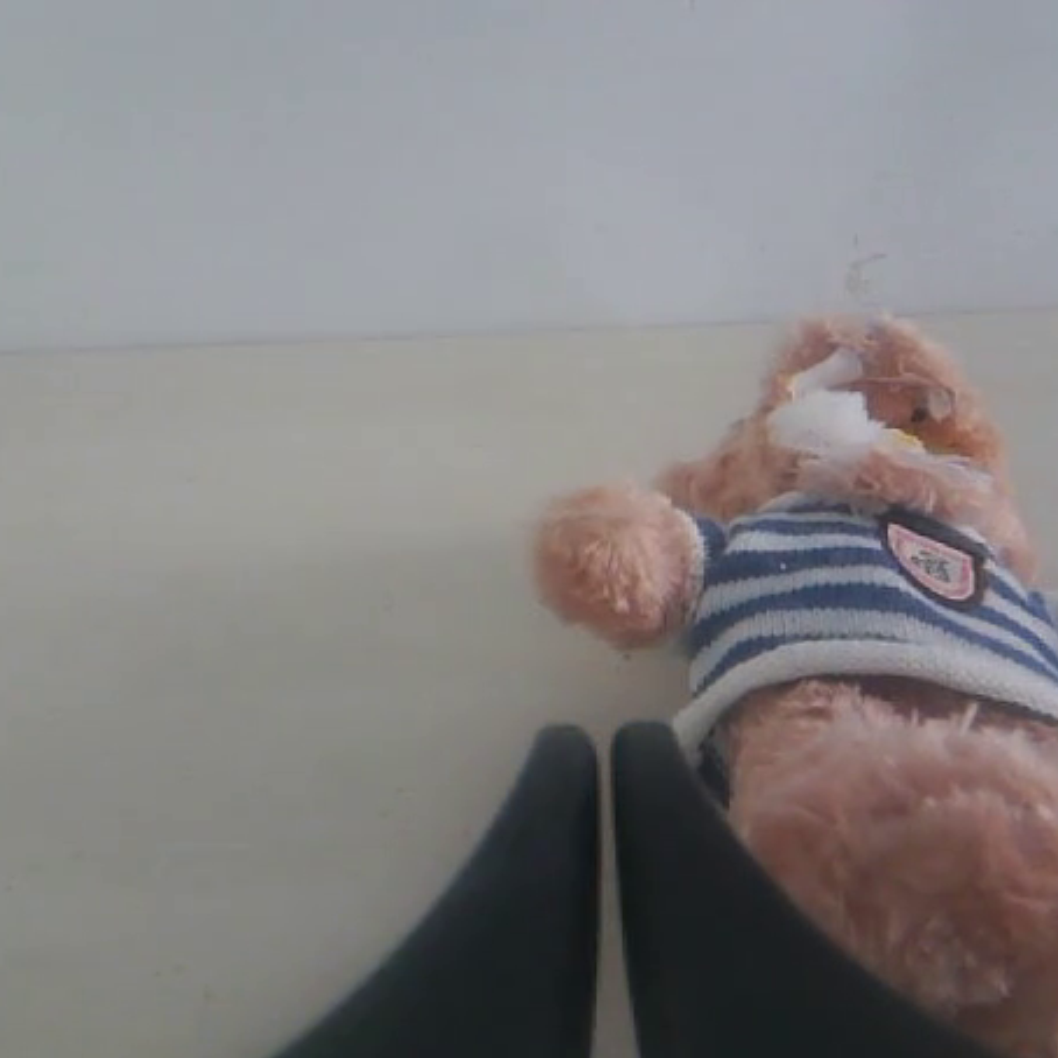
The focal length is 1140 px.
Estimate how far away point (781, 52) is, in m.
0.58
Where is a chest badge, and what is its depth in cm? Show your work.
Pixel: (937, 558)
Opposite edges: (882, 529), (985, 588)
Apparent size = √((985 - 882)² + (588 - 529)²) = 119 px
Actual size ≈ 3.1 cm
Depth = focal length · actual size / apparent size = 1140 · 3.1 / 119 = 29.7 cm
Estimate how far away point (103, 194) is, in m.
0.62
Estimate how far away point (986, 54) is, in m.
0.58
